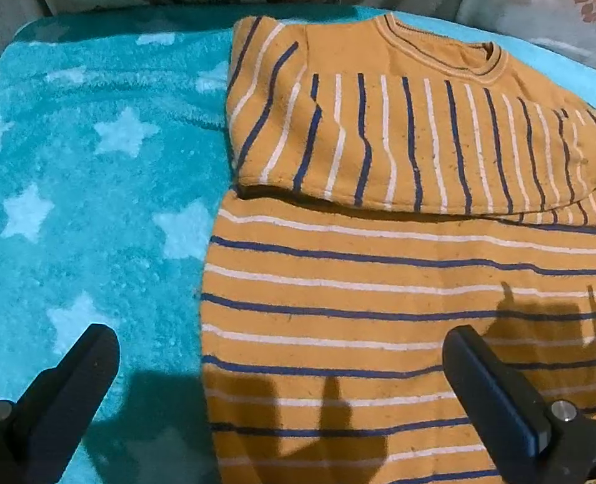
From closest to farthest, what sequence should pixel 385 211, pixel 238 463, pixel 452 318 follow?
1. pixel 238 463
2. pixel 452 318
3. pixel 385 211

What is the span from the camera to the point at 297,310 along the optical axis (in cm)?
24.2

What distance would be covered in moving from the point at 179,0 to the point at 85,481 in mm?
441

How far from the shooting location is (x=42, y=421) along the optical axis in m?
0.063

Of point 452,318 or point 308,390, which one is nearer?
point 308,390

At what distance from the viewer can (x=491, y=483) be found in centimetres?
20.2

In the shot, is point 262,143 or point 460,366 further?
point 262,143

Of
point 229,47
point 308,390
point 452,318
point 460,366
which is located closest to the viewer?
point 460,366

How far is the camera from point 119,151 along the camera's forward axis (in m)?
0.283

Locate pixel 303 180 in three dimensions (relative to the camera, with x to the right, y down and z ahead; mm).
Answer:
(4, -41, 252)

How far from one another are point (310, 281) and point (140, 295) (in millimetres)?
115

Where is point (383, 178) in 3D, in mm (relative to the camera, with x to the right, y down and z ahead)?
(59, -43, 257)

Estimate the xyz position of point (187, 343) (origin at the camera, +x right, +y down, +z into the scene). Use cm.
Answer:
(-7.0, 6.6, 23.6)

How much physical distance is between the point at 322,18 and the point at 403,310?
0.305 meters

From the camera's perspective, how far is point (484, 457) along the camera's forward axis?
209 mm

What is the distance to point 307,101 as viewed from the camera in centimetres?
25.8

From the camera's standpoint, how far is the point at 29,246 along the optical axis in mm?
247

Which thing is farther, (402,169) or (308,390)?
(402,169)

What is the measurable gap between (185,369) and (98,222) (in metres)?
0.127

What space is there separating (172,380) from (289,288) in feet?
0.319

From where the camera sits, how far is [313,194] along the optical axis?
253mm

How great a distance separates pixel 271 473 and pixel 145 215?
0.196 metres

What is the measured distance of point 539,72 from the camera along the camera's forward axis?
0.349m
